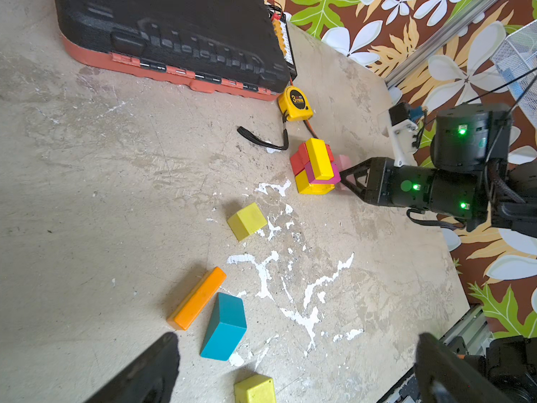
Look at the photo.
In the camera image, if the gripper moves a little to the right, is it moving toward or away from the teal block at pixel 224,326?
away from
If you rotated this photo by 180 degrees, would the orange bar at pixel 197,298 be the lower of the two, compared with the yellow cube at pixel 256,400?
yes
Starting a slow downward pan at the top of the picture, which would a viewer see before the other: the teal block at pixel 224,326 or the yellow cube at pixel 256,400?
the teal block
